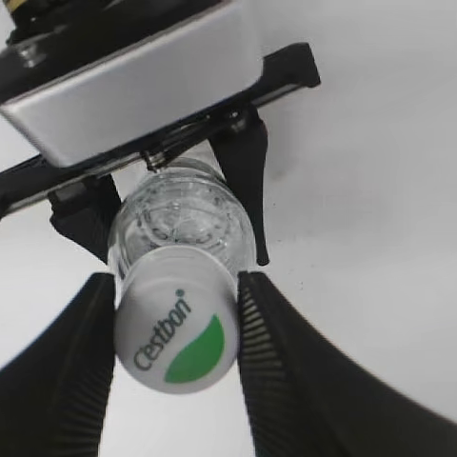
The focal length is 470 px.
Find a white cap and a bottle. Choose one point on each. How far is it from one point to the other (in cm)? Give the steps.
White cap: at (177, 333), depth ≈ 10.7 cm
Bottle: at (177, 295), depth ≈ 10.6 cm
Offset in the image plane ≈ 0.9 cm
Depth offset = 10.7 − 10.6 = 0.1 cm
Total distance = √(offset in the image plane² + depth offset²) = √(0.9² + 0.1²) = 0.9 cm
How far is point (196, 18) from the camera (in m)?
0.11
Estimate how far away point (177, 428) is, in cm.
30.8
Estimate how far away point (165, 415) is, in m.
0.31
